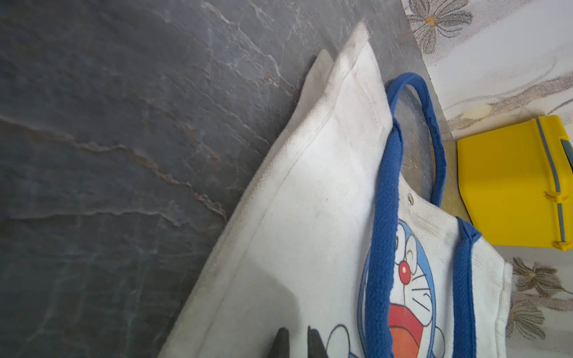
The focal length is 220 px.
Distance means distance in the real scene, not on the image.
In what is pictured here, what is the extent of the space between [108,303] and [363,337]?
11.4cm

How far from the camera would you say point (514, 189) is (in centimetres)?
34.2

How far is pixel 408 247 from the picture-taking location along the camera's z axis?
174mm

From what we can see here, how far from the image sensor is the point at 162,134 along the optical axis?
0.253 feet

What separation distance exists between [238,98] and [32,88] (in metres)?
0.059

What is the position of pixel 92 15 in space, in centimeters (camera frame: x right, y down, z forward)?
(-5.7, -4.5, 6.7)

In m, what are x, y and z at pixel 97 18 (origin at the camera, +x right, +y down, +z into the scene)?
(-0.056, -0.045, 0.068)

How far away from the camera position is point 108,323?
0.210 ft

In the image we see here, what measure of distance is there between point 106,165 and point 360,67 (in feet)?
0.499

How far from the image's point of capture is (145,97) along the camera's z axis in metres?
0.075

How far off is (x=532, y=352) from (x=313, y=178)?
678mm

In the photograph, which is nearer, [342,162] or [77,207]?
[77,207]

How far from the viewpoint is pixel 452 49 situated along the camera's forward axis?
0.367 metres

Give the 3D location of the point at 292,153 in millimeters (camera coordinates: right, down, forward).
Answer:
(3, -11, 106)

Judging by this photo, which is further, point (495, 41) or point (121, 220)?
point (495, 41)

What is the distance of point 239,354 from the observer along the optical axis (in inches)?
2.97

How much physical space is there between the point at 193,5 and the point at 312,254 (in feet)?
0.356

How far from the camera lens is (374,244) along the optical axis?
13.4cm

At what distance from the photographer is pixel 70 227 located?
0.201ft

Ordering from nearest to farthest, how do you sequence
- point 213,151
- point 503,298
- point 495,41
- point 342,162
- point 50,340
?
1. point 50,340
2. point 213,151
3. point 342,162
4. point 503,298
5. point 495,41

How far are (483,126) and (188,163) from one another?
1.812 feet

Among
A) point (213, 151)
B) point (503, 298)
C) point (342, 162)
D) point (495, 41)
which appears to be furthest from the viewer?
point (495, 41)

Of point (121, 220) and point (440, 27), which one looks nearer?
point (121, 220)
